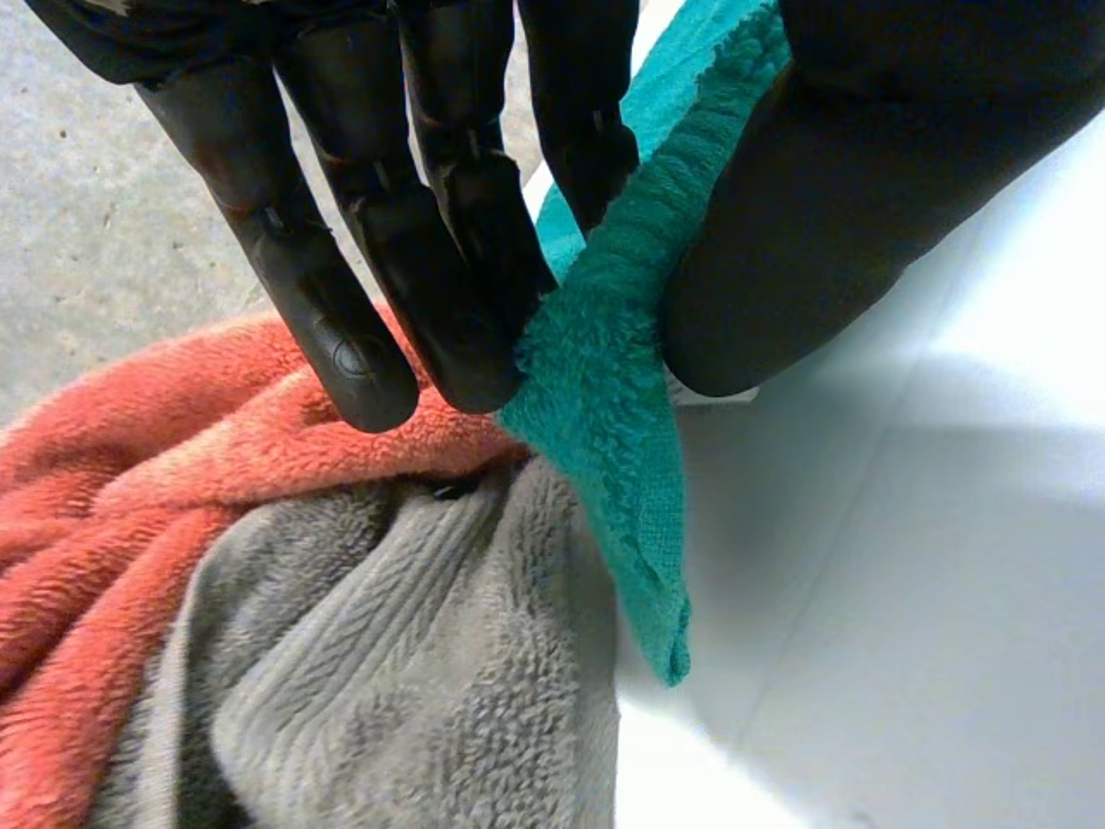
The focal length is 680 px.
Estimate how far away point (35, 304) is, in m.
0.516
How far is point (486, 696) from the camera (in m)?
0.142
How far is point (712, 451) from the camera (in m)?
0.173
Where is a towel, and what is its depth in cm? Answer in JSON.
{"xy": [432, 689], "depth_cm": 14.5}
